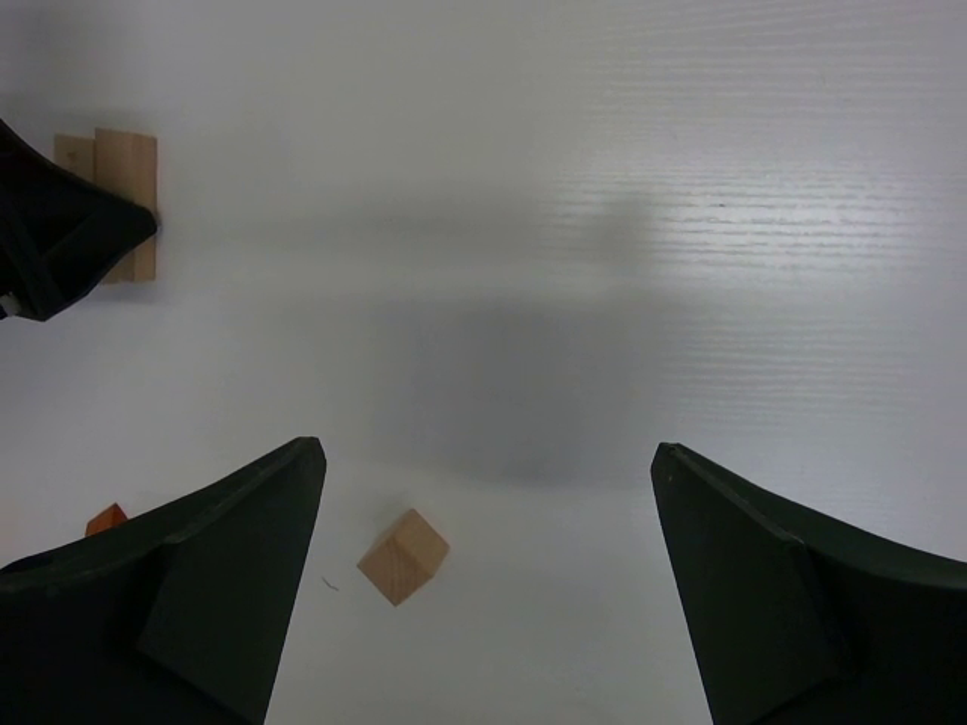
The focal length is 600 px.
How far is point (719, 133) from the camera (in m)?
0.250
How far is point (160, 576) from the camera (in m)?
0.077
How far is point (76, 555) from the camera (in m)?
0.077
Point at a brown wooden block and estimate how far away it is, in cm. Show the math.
Position in the image: (408, 555)
Opposite edges: (376, 587), (432, 530)
Size in pixels = sqrt((432 - 376)**2 + (587 - 530)**2) = 80 px
True size ~ 3.9 cm
Distance = focal length * true size / size in pixels = 600 * 3.9 / 80 = 29.2 cm
